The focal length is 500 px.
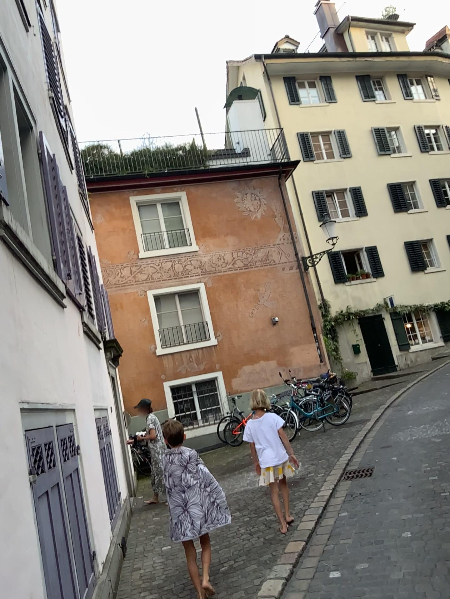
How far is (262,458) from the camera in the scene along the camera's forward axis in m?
4.69

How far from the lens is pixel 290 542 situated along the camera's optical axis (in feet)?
13.8

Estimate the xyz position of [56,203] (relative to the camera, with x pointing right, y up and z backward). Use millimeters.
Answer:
(-1473, 820, -4352)

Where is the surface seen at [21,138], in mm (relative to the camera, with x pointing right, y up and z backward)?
(-1522, 1189, -3725)

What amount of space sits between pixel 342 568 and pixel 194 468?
1.27 meters

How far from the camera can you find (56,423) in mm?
3076

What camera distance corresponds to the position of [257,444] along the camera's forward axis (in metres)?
4.73

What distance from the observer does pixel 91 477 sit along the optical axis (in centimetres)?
430

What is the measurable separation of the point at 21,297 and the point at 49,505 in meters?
1.10

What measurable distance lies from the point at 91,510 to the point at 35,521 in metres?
1.92

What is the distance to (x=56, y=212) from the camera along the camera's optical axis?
4.32 metres

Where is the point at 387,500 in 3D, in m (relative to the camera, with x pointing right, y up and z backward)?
(1.50, -1.90, -4.69)

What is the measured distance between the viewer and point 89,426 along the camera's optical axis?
4.71 m

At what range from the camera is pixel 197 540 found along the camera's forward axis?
358 cm

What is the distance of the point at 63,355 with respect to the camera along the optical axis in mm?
3723
